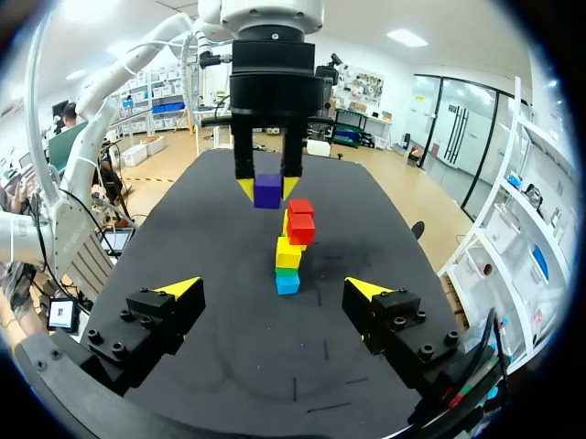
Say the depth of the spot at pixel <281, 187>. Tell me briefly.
0.7 ft, roughly.

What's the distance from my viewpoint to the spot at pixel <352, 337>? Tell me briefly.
Somewhere near 0.8 ft.

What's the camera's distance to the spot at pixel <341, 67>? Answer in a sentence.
It's roughly 10.5 ft from the lens.

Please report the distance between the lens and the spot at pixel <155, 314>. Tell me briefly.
Close to 0.2 ft.

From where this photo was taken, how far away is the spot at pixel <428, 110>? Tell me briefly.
Roughly 9.9 ft.

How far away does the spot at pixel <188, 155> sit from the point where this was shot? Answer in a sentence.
The spot at pixel <188, 155> sits about 8.5 ft away.

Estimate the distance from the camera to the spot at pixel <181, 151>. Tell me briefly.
Around 8.9 ft.

